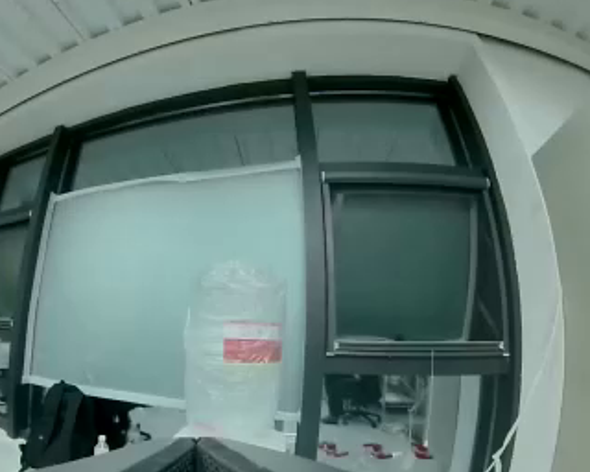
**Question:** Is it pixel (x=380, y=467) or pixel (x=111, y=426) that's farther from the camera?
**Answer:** It would be pixel (x=380, y=467).

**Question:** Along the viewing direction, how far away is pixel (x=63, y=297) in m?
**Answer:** Depth: 1.20 m.

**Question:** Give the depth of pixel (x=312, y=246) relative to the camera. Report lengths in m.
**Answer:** 1.26 m from the camera.

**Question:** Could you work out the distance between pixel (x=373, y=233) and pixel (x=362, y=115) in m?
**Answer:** I get 0.75 m.

